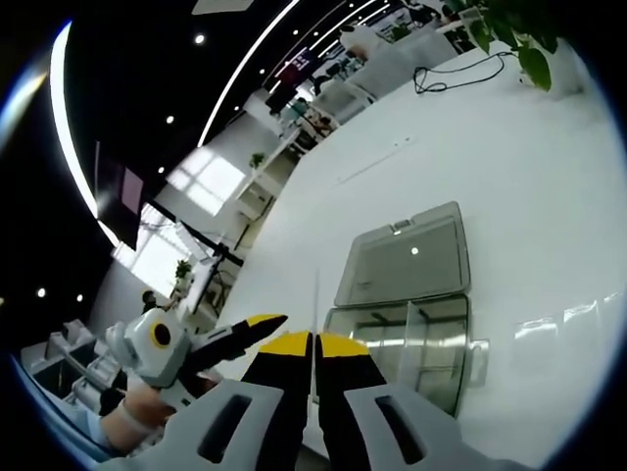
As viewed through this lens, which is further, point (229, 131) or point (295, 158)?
point (229, 131)

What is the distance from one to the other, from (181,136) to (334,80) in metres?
4.090

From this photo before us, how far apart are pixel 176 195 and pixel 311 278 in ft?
16.884

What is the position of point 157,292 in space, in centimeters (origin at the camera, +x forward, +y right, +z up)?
(337.8, -333.6, -112.5)

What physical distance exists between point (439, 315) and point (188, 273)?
3409 millimetres

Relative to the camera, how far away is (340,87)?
1.577m

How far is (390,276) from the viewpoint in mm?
227

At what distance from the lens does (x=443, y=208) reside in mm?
211

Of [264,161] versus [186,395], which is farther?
[264,161]

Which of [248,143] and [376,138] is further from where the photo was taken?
[248,143]

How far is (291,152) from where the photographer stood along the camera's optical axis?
408.1 centimetres

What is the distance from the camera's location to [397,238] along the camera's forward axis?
0.831ft

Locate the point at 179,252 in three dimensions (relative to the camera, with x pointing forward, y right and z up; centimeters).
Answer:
(388.6, -296.8, -28.1)

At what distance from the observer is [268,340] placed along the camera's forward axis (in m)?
0.380

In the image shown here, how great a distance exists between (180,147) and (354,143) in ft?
16.990

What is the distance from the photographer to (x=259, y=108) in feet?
15.766

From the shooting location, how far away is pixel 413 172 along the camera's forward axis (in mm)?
338

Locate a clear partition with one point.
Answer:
[407, 339]
